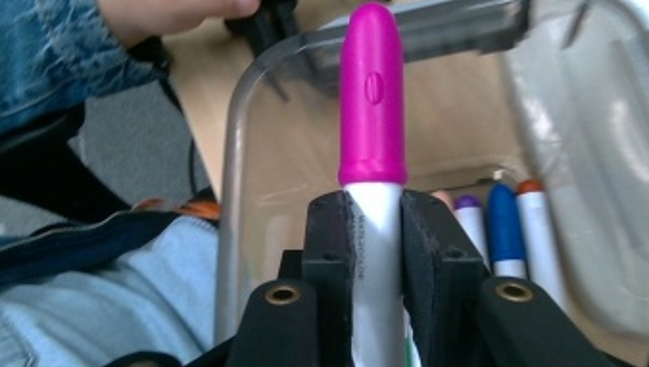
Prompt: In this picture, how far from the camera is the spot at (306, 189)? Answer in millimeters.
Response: The spot at (306, 189) is at a depth of 305 mm.

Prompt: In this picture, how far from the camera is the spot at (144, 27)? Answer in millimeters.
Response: The spot at (144, 27) is at a depth of 308 mm.

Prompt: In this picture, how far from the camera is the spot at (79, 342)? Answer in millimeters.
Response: The spot at (79, 342) is at a depth of 280 mm.

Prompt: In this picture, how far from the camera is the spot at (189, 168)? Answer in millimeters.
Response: The spot at (189, 168) is at a depth of 1153 mm.

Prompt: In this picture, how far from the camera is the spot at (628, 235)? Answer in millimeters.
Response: The spot at (628, 235) is at a depth of 227 mm.

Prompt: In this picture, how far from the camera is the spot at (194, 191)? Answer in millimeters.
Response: The spot at (194, 191) is at a depth of 1121 mm.

